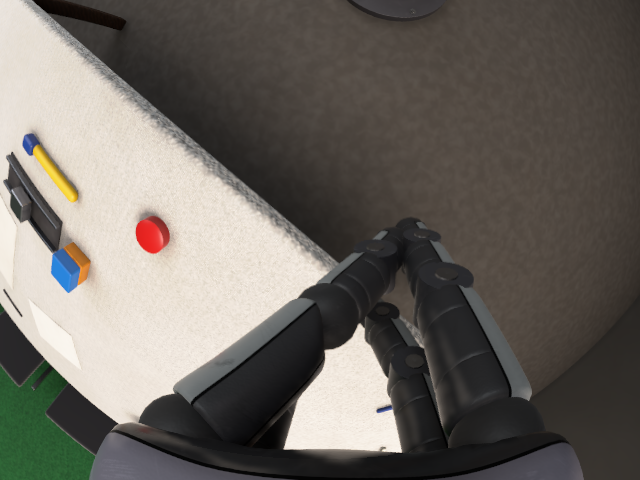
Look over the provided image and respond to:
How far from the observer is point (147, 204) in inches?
13.64

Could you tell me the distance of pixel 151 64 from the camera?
0.93 m

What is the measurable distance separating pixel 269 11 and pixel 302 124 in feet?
1.68

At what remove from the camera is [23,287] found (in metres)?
0.48

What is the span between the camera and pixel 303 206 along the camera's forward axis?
114.2cm

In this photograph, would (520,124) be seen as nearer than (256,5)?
No

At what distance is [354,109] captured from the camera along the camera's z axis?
97.5cm

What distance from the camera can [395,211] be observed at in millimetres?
1117

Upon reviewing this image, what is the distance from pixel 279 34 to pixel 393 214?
869 mm

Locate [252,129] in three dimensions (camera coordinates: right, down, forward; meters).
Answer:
(-0.269, -0.441, 1.034)

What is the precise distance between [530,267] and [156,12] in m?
2.22

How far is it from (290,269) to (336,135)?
79.6 centimetres

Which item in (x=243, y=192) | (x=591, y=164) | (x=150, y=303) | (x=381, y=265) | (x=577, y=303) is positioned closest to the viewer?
(x=381, y=265)

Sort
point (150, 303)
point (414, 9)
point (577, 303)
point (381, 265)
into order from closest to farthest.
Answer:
point (381, 265) < point (150, 303) < point (414, 9) < point (577, 303)

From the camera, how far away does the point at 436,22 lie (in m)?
0.80

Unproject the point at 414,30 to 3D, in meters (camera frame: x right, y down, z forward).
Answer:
(0.365, -0.809, 0.823)

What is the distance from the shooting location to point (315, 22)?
2.777 feet

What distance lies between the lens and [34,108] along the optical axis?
28.9 centimetres

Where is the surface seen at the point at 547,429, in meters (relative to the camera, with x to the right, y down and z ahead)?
(1.729, 1.440, 1.260)

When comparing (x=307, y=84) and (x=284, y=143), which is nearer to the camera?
(x=307, y=84)

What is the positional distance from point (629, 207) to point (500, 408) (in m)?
2.10

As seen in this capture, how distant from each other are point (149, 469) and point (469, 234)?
130.0cm

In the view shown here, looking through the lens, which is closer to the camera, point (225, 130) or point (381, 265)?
point (381, 265)
